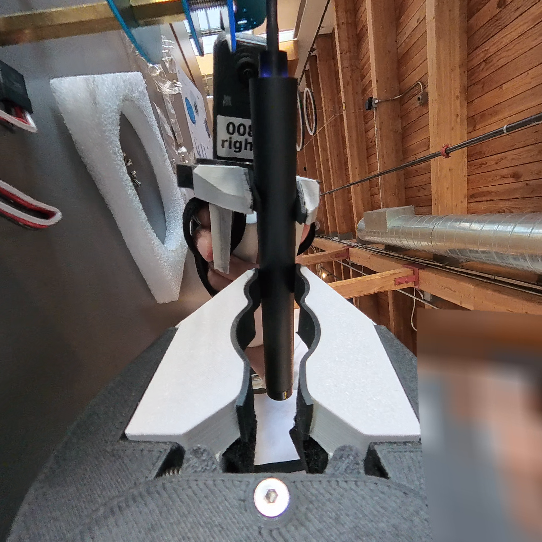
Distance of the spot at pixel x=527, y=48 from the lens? Roughly 221.1 cm.
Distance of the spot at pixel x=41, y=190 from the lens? Roughly 10.8 cm.
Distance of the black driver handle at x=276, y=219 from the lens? Roughly 11.6 cm.
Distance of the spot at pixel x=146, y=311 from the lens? Roughly 17.0 cm.
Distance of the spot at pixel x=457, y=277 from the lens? Roughly 255.1 cm.
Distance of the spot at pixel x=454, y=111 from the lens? Roughly 284.9 cm.
